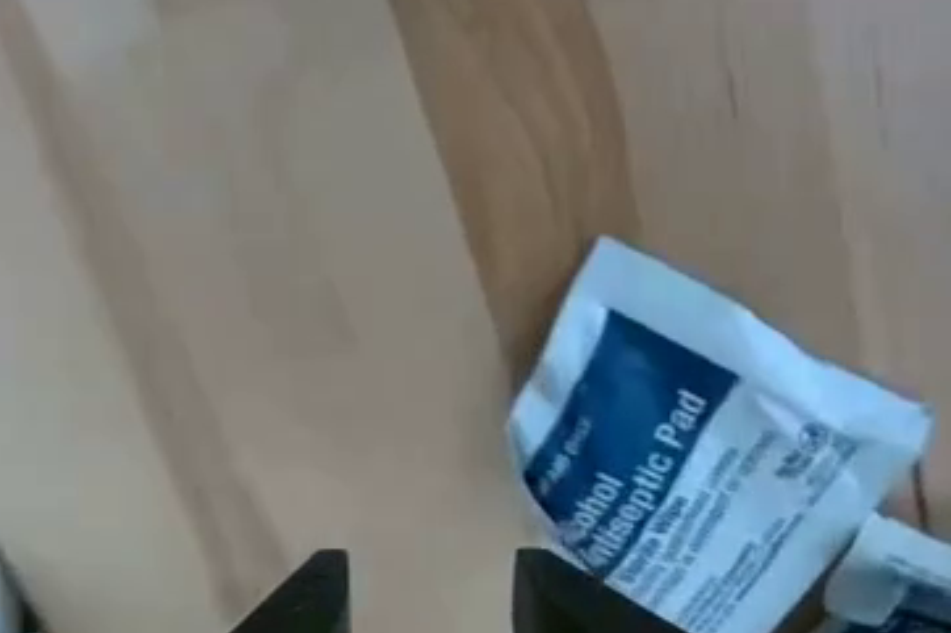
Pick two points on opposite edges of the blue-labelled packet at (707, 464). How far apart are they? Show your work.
True size ≈ 4.9 cm
Edges: (536, 368), (847, 543)
Size in pixels = √((847 − 536)² + (543 − 368)²) = 357 px
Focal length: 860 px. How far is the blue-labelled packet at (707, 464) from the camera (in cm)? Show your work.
Distance from the camera = focal length × true size / size in pixels = 860 × 4.9 / 357 = 11.8 cm
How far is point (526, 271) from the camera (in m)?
0.110
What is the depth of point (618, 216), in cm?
10.5
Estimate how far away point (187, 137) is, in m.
0.111
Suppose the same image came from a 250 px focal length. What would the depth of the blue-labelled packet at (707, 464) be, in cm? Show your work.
Distance from the camera = focal length × true size / size in pixels = 250 × 4.9 / 357 = 3.4 cm
